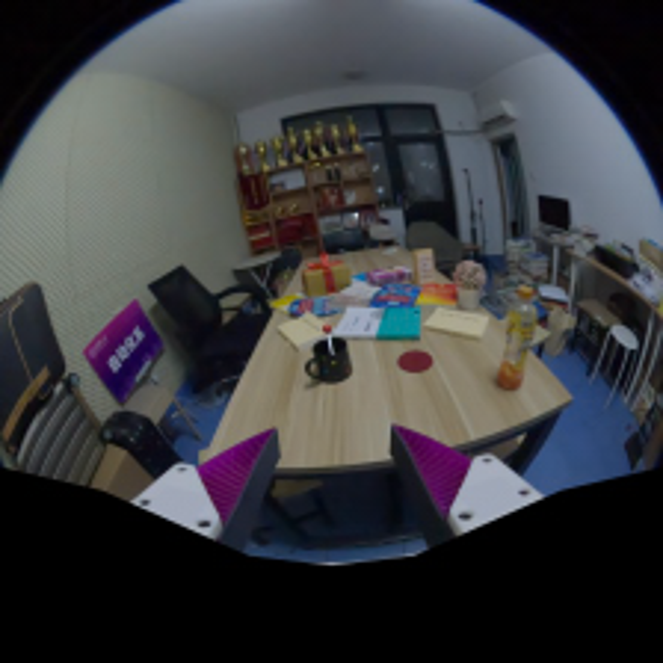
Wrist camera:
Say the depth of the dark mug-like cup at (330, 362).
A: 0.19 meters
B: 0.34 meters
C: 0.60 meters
C
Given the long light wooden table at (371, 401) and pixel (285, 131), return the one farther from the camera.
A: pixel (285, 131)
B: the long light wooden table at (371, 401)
A
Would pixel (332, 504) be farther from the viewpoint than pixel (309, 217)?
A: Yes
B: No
B
